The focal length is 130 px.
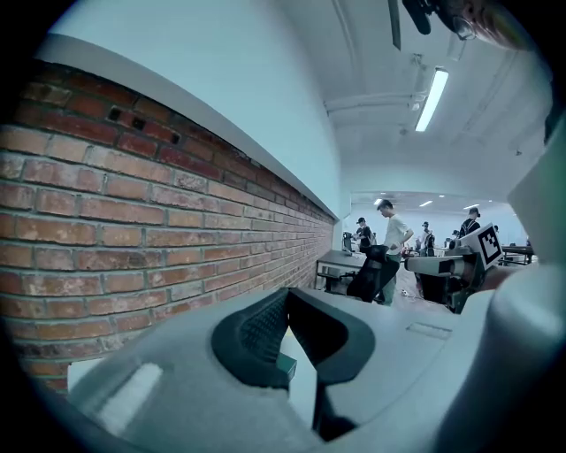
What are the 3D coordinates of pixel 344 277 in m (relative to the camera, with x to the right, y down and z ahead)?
(1.535, 1.363, 3.138)

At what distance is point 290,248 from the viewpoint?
1.014 meters

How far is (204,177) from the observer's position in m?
0.401

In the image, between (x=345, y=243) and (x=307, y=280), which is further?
(x=345, y=243)

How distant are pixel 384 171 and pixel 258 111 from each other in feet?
10.033

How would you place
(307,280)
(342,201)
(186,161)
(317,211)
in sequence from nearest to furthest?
(186,161)
(307,280)
(317,211)
(342,201)

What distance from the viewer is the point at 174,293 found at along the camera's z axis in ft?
1.034

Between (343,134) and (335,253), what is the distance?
2.346 m

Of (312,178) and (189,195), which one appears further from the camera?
(312,178)

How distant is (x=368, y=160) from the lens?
8.335 ft

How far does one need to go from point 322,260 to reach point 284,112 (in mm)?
1690

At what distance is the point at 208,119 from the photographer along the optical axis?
29.1 centimetres

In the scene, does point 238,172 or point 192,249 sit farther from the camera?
point 238,172

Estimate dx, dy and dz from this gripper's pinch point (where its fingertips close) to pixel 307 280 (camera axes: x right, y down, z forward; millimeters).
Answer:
(250, 581, 1337)

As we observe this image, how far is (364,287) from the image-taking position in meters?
1.156

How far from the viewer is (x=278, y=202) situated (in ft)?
2.694

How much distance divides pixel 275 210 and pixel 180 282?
598 millimetres

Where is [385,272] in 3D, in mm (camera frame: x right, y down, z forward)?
(916, 444, 1013)

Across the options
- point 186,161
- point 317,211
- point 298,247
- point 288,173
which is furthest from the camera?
point 317,211

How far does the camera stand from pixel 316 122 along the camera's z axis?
40.68 inches

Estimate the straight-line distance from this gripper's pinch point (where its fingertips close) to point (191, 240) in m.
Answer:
0.403

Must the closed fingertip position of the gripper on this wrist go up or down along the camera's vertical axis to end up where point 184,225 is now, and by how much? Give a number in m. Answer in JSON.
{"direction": "up", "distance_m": 0.051}

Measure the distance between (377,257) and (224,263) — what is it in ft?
4.453

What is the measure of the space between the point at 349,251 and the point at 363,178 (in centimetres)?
164.1

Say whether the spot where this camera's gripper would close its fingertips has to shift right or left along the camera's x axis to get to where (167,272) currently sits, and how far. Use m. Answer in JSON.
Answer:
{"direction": "left", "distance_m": 0.348}

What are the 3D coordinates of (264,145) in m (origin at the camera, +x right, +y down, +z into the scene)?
(-0.074, -0.294, 0.452)

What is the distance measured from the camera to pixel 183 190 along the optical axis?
1.120ft
